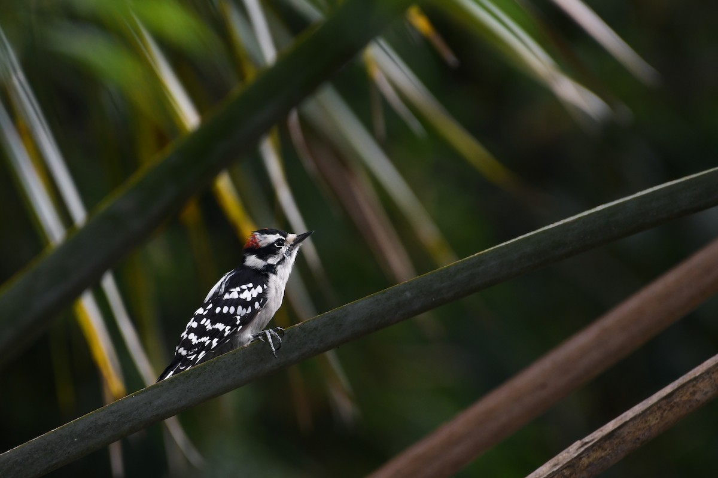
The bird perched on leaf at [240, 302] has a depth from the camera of 80 cm.
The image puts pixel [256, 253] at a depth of 86 cm.
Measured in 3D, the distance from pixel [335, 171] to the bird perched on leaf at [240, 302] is 16 cm.
